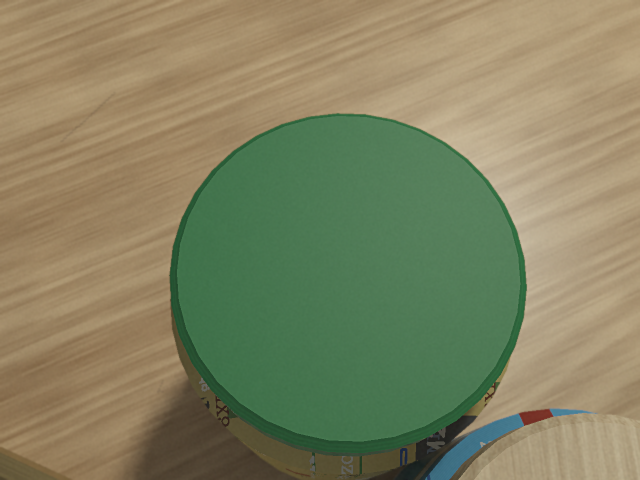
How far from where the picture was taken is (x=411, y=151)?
15.2cm

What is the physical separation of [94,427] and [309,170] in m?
0.147

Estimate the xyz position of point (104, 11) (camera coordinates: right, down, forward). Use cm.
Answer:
(-9.9, -10.5, 30.9)

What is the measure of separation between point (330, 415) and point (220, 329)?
2.8cm

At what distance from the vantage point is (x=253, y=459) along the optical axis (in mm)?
238

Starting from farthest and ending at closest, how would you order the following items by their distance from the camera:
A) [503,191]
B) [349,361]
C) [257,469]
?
[503,191], [257,469], [349,361]

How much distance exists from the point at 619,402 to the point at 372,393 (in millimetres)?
155

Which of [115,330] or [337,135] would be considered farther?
[115,330]

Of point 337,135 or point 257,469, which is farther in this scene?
point 257,469

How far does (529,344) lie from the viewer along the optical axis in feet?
0.835

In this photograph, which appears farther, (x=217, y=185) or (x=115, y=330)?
(x=115, y=330)

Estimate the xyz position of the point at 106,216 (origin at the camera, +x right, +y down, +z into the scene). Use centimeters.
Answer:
(-8.7, -1.0, 27.2)

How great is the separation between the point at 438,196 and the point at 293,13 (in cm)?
19.1

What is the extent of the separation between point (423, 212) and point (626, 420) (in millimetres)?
60

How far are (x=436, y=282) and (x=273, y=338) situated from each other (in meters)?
0.036

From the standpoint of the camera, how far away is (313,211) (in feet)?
0.481

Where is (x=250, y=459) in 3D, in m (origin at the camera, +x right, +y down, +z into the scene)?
(-0.025, 0.078, 0.238)

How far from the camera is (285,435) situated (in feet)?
0.428

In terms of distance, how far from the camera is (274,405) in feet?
0.431

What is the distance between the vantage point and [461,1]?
31.3cm

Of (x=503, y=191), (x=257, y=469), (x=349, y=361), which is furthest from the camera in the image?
(x=503, y=191)

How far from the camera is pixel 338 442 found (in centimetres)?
12.9

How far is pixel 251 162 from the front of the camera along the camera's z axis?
0.495 feet
